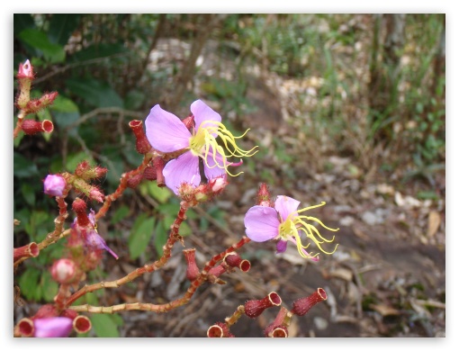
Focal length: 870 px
which one is more distant the spot at pixel (184, 102) or the reddish seed pod at pixel (261, 304) Answer: spot at pixel (184, 102)
which one is more distant the green leaf at pixel (94, 92) or the pink flower at pixel (193, 145) Answer: green leaf
which one is more distant the spot at pixel (269, 281) or the spot at pixel (367, 152) Answer: spot at pixel (367, 152)
What is the distance between the camera and the spot at pixel (66, 85)? [cm] Answer: 45.5
how far the pink flower at pixel (193, 145) from the spot at pixel (66, 85)
[cm] Answer: 18.5
What is the true 3D distance from the green leaf at pixel (94, 92) to the reddish seed pod at pixel (261, 304)? [cm] Answer: 21.7
